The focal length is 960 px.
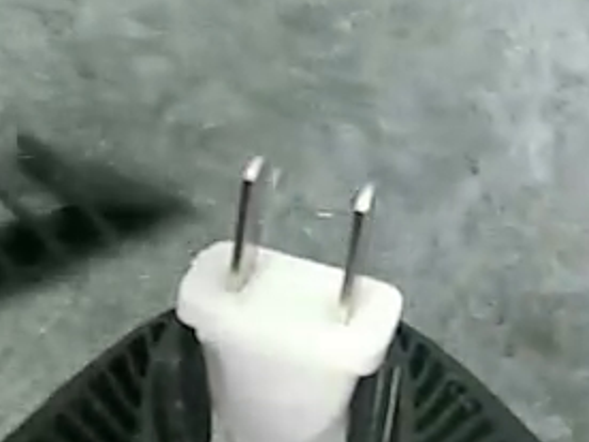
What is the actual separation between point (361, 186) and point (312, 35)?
0.040 m

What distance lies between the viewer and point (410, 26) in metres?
0.242

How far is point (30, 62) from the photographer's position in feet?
0.760

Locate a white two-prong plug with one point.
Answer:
(278,319)

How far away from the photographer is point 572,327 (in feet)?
0.809

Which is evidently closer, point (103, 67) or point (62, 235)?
point (62, 235)

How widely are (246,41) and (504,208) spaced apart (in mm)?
78

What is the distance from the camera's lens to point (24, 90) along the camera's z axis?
0.760 feet

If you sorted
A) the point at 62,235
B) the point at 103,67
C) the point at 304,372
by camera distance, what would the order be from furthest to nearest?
1. the point at 103,67
2. the point at 304,372
3. the point at 62,235

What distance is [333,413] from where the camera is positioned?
11.9 cm

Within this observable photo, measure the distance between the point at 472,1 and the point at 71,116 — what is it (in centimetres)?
10.4

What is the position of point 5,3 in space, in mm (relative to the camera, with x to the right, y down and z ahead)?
(-68, -52, 231)

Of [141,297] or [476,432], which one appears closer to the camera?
[476,432]

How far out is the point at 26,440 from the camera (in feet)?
0.335

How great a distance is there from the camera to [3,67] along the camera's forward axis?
9.10 inches

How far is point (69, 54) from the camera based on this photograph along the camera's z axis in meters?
0.233

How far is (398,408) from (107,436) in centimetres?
3.3

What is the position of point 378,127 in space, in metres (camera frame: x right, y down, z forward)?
(0.021, -0.024, 0.241)
